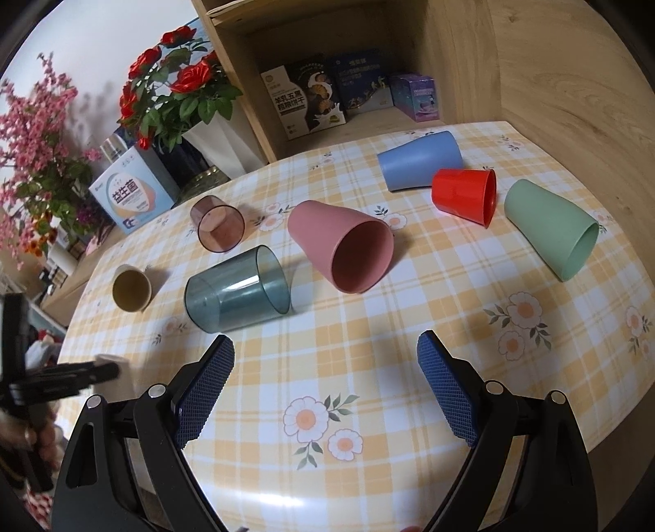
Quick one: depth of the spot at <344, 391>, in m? 0.187
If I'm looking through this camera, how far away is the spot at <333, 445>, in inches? 6.3
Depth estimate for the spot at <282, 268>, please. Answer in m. 0.295
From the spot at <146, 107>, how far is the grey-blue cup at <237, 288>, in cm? 44.0
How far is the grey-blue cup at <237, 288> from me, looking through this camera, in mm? 212
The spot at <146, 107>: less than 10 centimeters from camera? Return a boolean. false
